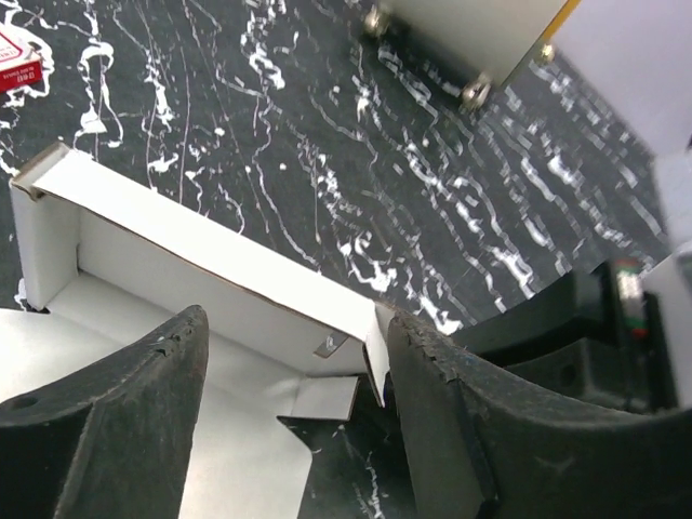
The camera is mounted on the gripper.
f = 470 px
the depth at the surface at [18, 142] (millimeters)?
That's 237 mm.
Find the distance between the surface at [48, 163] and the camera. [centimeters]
14.6 cm from the camera.
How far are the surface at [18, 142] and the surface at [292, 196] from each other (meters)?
Around 0.159 m.
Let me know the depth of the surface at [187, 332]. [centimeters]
Maybe 12.4 cm.
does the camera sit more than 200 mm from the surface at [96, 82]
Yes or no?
yes
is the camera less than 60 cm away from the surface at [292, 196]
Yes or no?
yes
